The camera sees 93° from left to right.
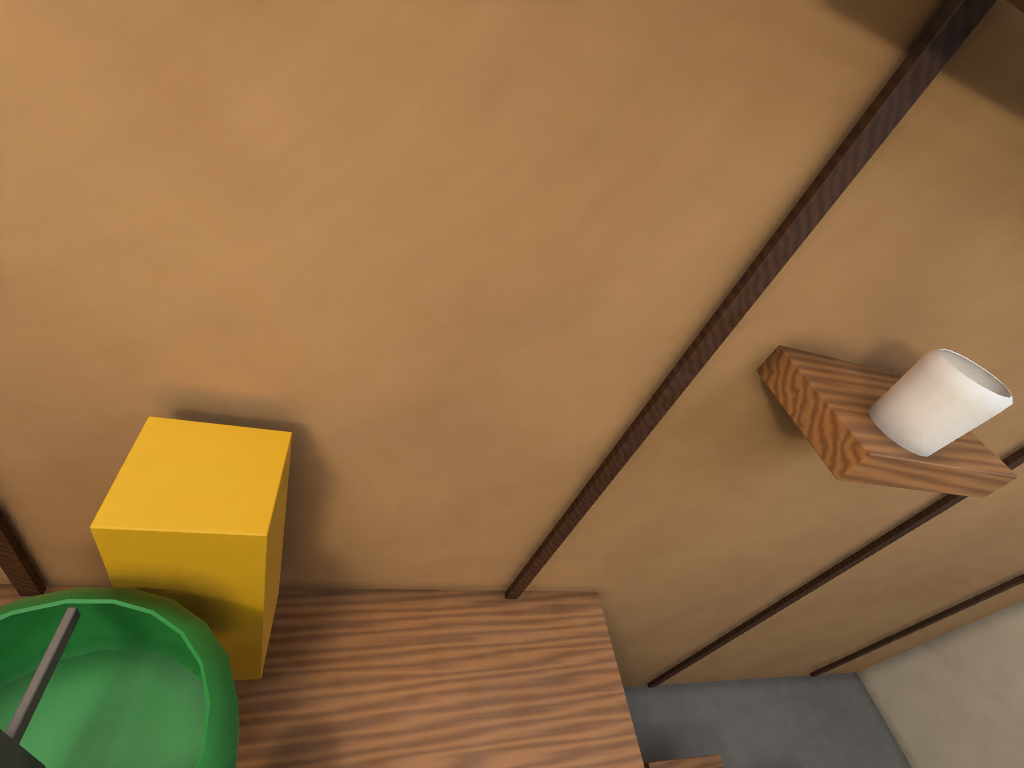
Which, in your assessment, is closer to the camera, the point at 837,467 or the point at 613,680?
the point at 837,467

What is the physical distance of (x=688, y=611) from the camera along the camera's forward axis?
4.505 ft

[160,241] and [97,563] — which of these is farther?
[97,563]

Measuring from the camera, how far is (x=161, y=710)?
56.1 centimetres

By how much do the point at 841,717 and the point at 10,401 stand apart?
2.92 m

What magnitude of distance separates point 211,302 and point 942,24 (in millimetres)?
710

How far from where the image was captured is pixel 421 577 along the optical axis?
999 millimetres

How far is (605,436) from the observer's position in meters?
0.76

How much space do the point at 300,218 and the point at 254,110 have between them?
9.2cm

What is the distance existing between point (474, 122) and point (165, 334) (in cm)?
39.6

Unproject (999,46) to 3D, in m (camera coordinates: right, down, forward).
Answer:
(0.440, -0.304, 0.436)

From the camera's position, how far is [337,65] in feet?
1.24

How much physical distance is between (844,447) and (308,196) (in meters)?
0.63

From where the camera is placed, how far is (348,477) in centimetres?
73.6

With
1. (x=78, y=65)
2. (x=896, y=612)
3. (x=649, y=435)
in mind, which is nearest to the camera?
(x=78, y=65)

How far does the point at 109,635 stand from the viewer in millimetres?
578

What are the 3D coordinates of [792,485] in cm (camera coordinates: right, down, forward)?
(55.0, 19.9, 94.8)

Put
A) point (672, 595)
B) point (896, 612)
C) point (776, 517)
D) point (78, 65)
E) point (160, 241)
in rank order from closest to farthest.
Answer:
1. point (78, 65)
2. point (160, 241)
3. point (776, 517)
4. point (672, 595)
5. point (896, 612)

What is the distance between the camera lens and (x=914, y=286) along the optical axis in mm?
626

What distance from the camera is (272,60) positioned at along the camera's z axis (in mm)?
370

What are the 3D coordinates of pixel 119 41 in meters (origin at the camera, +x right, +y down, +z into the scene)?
(-0.284, -0.248, 0.350)

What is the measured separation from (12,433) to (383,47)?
2.085 feet

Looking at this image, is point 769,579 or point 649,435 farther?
point 769,579
